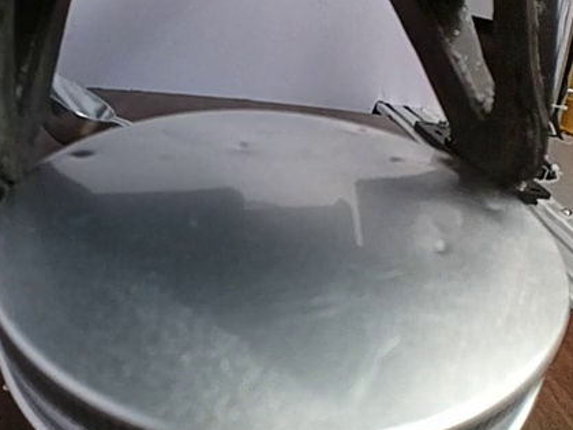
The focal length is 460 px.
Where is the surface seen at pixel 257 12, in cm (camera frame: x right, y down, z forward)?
(-3.6, -26.1, 55.5)

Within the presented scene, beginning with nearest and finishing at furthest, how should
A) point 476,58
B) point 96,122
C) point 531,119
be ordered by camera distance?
point 531,119 → point 476,58 → point 96,122

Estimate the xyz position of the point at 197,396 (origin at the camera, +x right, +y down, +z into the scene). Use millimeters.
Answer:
(-6, 13, 32)

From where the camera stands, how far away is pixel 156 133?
82 millimetres

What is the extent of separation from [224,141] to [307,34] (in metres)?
0.54

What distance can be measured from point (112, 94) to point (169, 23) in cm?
13.1

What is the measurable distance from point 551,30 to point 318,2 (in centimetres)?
54.7

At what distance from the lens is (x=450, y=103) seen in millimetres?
92

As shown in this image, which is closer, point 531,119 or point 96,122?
point 531,119

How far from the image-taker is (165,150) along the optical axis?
0.244ft

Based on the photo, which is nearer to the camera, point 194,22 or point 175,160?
point 175,160

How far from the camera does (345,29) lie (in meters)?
0.57

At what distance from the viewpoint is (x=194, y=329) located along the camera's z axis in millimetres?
38

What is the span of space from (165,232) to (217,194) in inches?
0.46

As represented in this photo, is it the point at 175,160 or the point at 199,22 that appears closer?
the point at 175,160

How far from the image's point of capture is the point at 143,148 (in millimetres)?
75

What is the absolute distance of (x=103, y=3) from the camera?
527mm

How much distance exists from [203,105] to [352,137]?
1.438ft

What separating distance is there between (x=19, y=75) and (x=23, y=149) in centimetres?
1.7

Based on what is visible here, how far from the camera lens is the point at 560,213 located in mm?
350

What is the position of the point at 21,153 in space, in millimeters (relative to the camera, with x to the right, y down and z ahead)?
(-41, -9, 62)

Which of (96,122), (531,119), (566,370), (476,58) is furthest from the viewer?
(96,122)

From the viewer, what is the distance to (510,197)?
0.246ft
